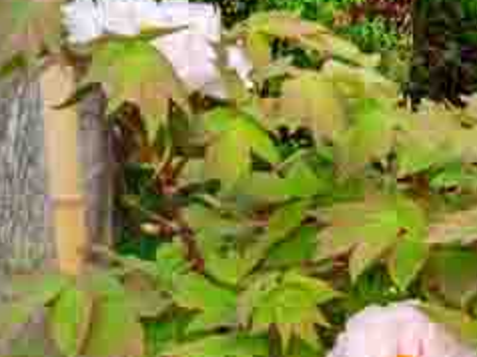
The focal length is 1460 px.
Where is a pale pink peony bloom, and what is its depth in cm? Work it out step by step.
Position in the image: (161, 17)
Edges: (75, 1), (251, 69)
Span in pixels = sqrt((251 - 75)^2 + (69 - 1)^2) = 189 px
Physical span: about 18.5 cm
Distance from the camera = focal length * physical span / span in pixels = 1460 * 18.5 / 189 = 142.9 cm
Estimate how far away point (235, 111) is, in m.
1.465
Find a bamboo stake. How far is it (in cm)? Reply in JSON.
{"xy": [55, 83], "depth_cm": 193.5}
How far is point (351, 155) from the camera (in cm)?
146.7
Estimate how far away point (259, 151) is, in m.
1.463
